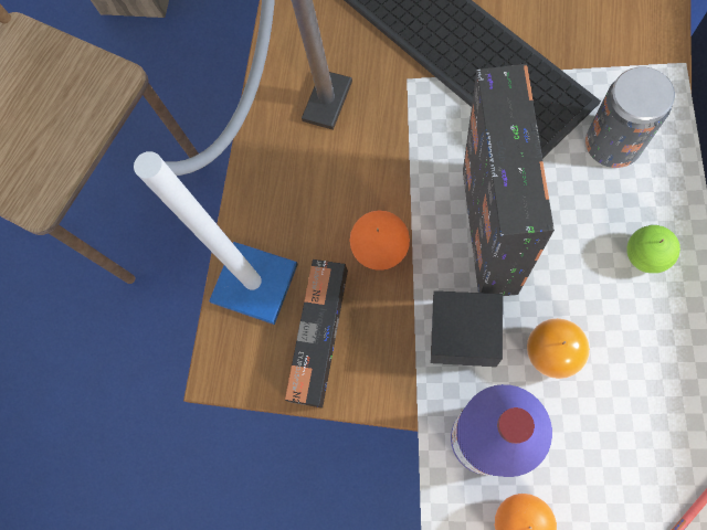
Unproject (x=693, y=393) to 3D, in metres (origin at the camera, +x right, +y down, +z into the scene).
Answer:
(0.435, 0.165, 0.885)

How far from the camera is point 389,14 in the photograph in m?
1.068

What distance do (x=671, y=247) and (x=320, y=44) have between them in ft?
1.718

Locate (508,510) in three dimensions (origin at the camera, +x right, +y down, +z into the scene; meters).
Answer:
(0.183, 0.290, 0.814)

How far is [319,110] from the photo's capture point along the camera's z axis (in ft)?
3.395

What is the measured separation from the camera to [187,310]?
6.050 ft

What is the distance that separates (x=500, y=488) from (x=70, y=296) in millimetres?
1415

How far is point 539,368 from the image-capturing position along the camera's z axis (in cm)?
86.9

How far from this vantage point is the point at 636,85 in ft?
2.818

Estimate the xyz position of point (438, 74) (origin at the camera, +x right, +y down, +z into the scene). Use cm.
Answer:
(12.7, -28.7, 103.6)

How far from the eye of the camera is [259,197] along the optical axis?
102.1 centimetres

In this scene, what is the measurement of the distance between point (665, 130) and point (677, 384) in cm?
36.2

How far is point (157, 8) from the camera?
2073 millimetres

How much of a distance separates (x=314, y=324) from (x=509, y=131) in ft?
1.203

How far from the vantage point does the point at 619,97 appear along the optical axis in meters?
0.857

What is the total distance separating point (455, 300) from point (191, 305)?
112.8 centimetres

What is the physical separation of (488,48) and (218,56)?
1228 millimetres

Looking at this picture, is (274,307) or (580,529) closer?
(580,529)

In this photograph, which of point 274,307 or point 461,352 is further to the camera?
point 274,307

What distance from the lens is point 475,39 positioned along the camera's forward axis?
3.418 ft
